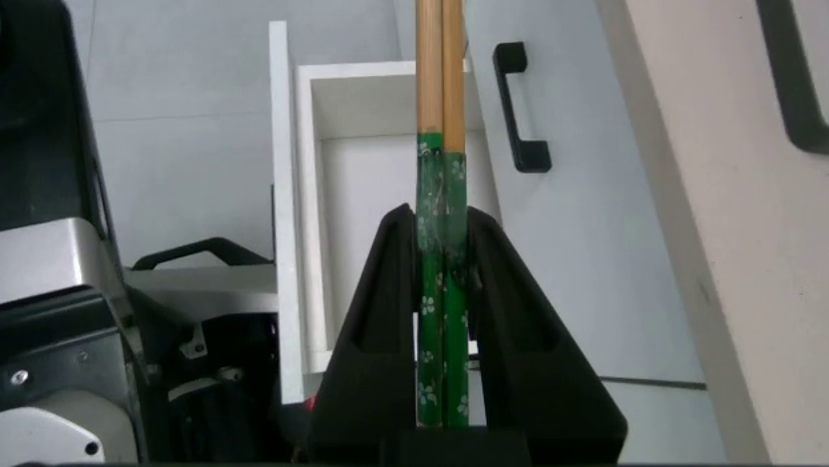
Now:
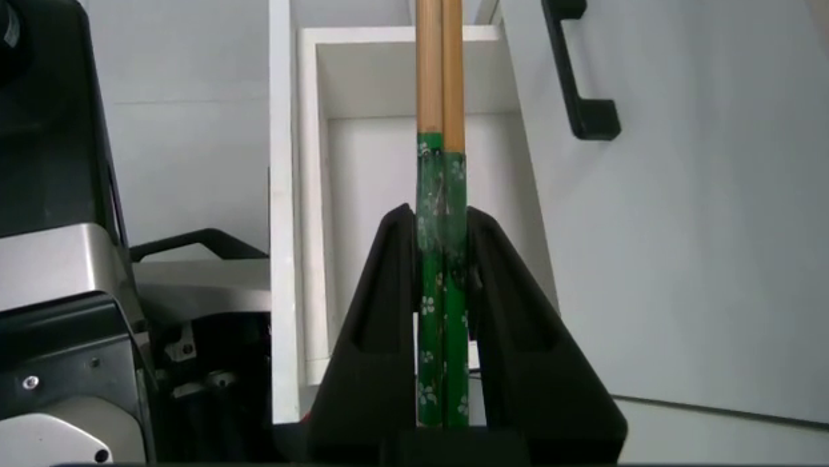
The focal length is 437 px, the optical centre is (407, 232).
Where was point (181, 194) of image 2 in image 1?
[187, 204]
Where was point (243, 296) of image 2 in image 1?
[249, 299]
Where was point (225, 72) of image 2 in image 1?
[225, 89]
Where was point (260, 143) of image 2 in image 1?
[260, 155]
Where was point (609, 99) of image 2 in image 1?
[543, 140]
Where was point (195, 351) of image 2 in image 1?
[206, 349]
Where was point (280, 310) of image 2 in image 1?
[285, 309]
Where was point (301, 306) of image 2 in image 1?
[303, 306]
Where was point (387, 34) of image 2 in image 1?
[373, 67]
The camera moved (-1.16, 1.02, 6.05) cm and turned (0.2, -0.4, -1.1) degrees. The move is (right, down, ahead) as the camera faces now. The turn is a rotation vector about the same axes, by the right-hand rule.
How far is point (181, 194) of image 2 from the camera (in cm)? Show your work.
Same point in image 1: (187, 204)
Lens distortion: small
Without the rotation = (187, 204) rotated by (-0.2, 0.4, 1.1) degrees = (191, 201)
Disparity in x = 191 - 181 = 10 px
Pixels from centre = 191 - 407 = -216 px
Depth = (focal length × move right - pixels from centre × move ahead) / disparity = (437 × (-1.16) - (-216) × 6.05) / 10 = (-506.92 - (-1306.8)) / 10 = 799.88 / 10 = 80.0 cm
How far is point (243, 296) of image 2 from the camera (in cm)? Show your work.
Same point in image 1: (249, 299)
Lens distortion: small
Without the rotation = (249, 299) rotated by (-0.2, 0.4, 1.1) degrees = (251, 297)
Disparity in x = 251 - 243 = 8 px, too small to triangulate
Depth ≈ 56.5 cm
